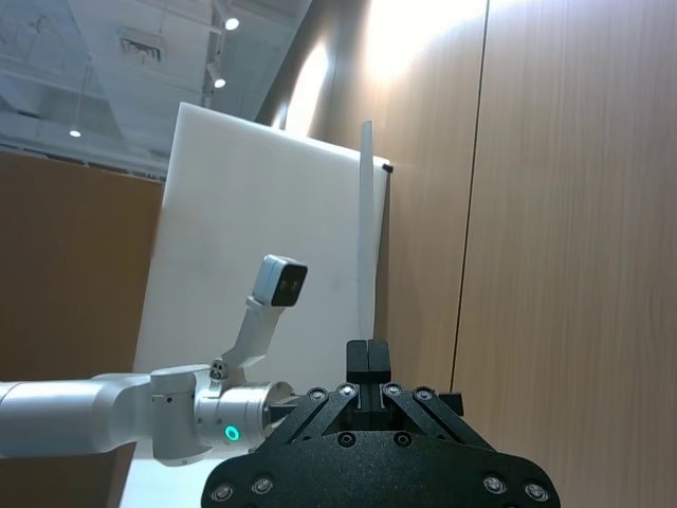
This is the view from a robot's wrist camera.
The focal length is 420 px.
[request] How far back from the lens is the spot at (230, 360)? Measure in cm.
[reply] 37.9 centimetres
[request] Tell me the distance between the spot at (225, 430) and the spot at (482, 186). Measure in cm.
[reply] 59.8 centimetres
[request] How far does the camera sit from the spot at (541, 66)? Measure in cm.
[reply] 65.9 centimetres
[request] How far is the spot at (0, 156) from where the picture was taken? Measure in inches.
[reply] 31.6 inches
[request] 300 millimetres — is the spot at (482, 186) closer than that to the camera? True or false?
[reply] false
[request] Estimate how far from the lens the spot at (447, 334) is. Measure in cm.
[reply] 78.6 centimetres
